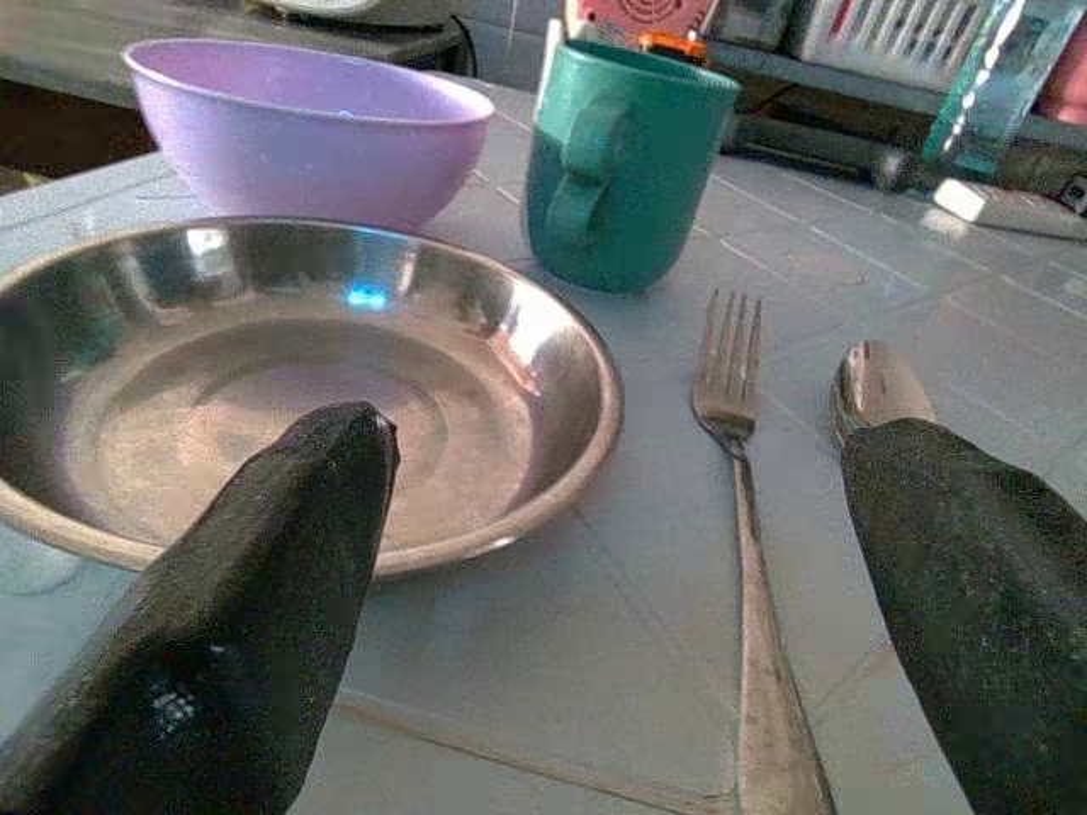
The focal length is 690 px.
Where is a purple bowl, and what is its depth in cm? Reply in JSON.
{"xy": [269, 128], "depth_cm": 22.1}
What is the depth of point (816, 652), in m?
0.159
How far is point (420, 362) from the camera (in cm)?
21.7
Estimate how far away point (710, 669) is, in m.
0.150
